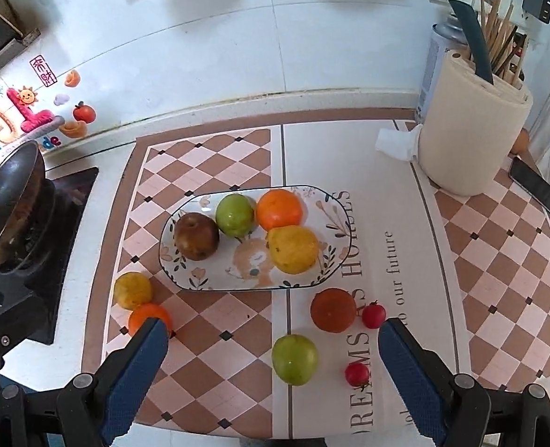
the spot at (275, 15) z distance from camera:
386 mm
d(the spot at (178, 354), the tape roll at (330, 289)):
can't see any tape roll
